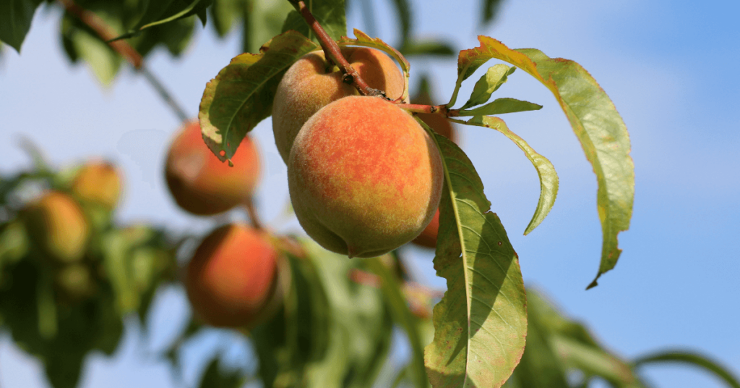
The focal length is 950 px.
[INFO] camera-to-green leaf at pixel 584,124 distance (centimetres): 42
